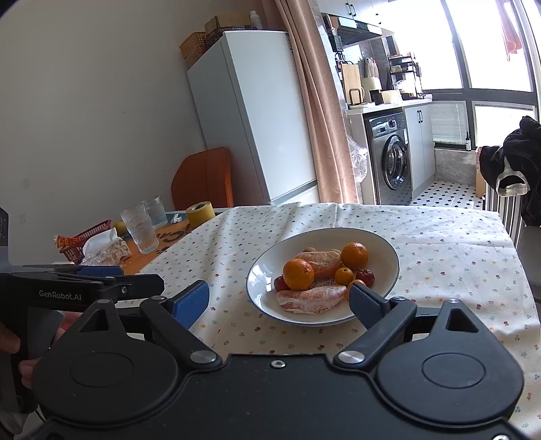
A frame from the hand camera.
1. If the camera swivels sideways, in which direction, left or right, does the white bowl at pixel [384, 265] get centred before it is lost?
right
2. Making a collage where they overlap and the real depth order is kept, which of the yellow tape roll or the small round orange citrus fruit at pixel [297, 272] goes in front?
the small round orange citrus fruit
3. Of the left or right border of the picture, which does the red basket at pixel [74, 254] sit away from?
right
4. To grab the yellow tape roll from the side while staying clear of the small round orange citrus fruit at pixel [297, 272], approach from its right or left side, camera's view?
left
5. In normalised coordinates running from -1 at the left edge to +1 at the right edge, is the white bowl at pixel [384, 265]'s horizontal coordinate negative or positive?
positive
